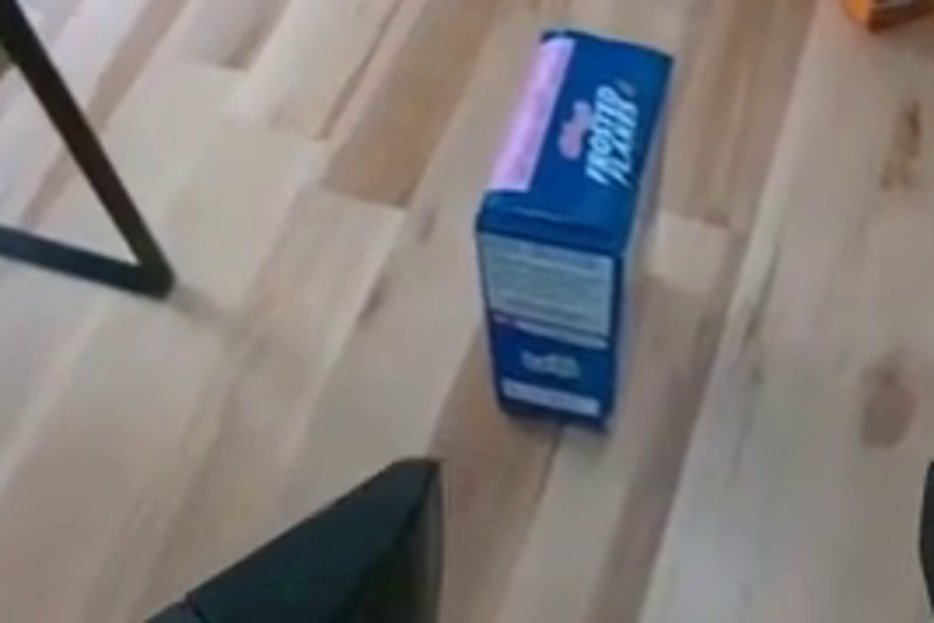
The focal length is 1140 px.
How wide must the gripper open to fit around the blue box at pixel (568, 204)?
roughly 43 mm
